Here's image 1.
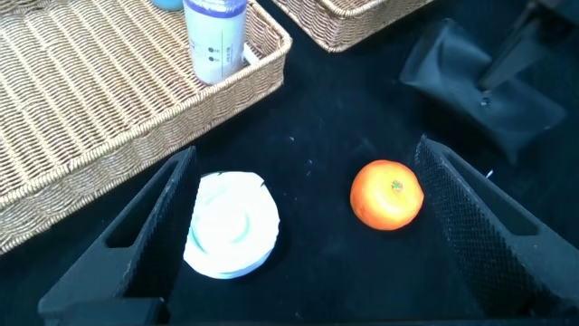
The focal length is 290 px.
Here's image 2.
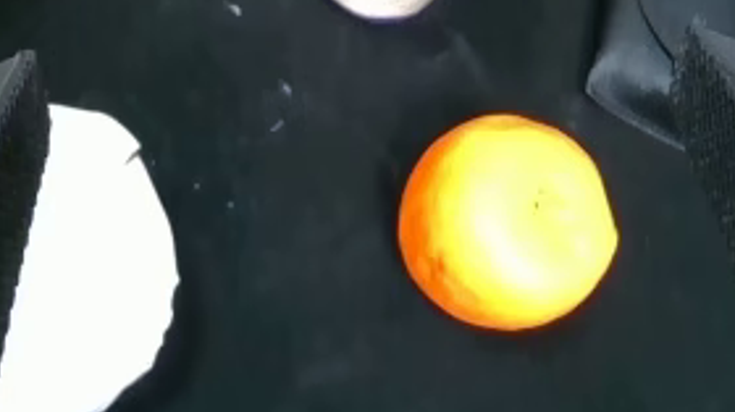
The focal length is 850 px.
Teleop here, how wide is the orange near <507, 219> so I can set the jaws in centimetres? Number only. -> 7.3
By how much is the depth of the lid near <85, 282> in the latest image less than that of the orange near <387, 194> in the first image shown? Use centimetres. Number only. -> 4.7
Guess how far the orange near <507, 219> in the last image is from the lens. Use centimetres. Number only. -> 27.9
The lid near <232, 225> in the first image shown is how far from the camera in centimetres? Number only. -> 28.1
